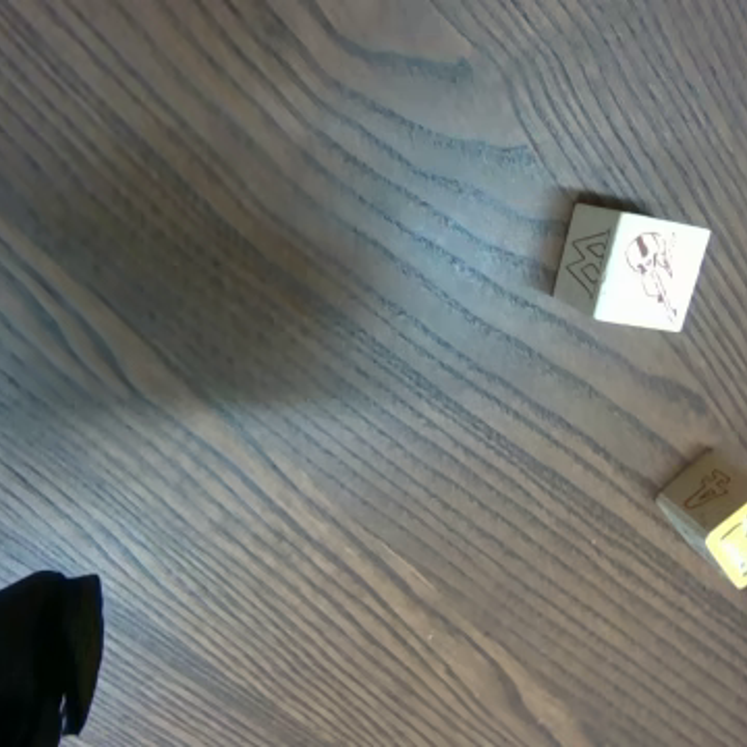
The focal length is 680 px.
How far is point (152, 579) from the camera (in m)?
0.218
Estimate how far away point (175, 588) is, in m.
0.221
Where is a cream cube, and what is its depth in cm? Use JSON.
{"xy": [629, 266], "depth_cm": 19.0}
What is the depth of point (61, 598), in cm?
8.8
